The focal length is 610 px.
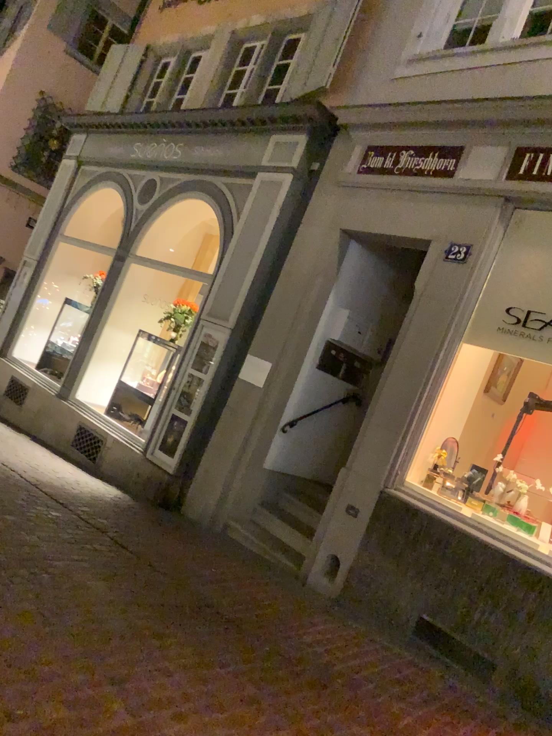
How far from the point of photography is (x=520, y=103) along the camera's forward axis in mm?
4590

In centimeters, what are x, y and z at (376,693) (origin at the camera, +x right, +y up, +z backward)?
(56, -182, -334)

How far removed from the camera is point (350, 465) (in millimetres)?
4926

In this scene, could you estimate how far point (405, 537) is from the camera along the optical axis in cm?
445

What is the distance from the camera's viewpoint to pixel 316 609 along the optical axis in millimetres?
4395

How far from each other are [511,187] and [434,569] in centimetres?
289

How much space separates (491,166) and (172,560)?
3.91m

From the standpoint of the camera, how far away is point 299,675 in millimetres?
3252

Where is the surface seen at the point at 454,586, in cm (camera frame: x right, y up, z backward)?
(121, -154, -413)

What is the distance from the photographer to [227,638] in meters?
3.41

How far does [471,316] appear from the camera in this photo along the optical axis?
15.6 ft

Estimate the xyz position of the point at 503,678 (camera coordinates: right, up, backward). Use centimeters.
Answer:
(140, -196, -375)

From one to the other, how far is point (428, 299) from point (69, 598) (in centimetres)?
339

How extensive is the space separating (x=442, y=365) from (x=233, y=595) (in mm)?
2323

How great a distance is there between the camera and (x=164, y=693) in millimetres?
2574

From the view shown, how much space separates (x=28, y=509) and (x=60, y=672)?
7.45 ft

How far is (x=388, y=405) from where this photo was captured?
4.89 meters
